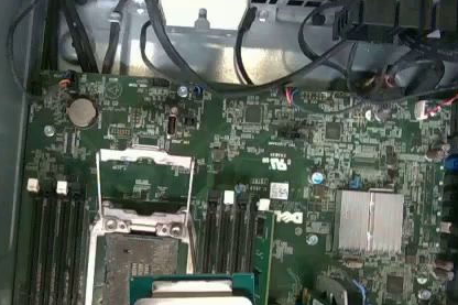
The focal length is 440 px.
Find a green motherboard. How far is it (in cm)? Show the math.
Location: (302, 188)
Edges: (19, 226), (439, 242)
Span in pixels = sqrt((439 - 19)**2 + (242 - 226)**2) = 420 px
True span ~ 30.2 cm
Depth = focal length * true span / span in pixels = 440 * 30.2 / 420 = 31.6 cm
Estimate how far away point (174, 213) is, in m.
0.31
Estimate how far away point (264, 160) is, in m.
0.31
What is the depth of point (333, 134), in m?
0.31
